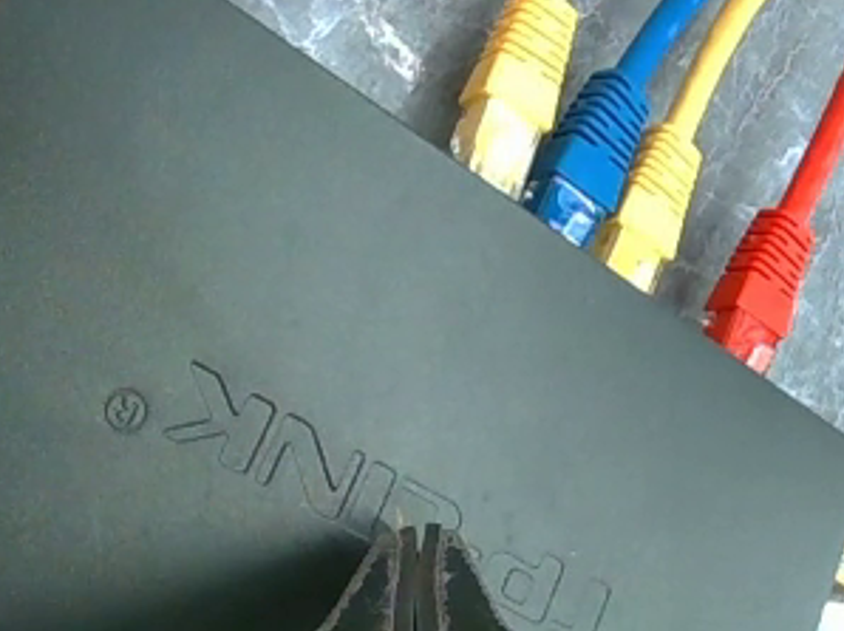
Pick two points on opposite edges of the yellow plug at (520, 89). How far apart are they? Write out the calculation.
True span ≈ 1.4 cm
Edges: (477, 68), (556, 106)
Apparent span = √((556 - 477)² + (106 - 68)²) = 88 px
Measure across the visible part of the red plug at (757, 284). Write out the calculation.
True span ≈ 1.3 cm
Edges: (728, 268), (793, 303)
Apparent span = √((793 - 728)² + (303 - 268)²) = 74 px
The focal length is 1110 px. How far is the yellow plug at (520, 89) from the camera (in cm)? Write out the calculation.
Distance = focal length · true span / apparent span = 1110 · 1.4 / 88 = 17.7 cm
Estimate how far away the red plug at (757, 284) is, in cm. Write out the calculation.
Distance = focal length · true span / apparent span = 1110 · 1.3 / 74 = 19.5 cm
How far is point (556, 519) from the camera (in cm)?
16.6
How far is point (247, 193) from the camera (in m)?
0.143
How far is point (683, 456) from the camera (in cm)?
17.8
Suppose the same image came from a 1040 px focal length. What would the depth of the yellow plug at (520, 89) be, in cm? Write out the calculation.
Distance = focal length · true span / apparent span = 1040 · 1.4 / 88 = 16.5 cm
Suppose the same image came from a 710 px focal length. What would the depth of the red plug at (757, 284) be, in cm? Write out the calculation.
Distance = focal length · true span / apparent span = 710 · 1.3 / 74 = 12.5 cm
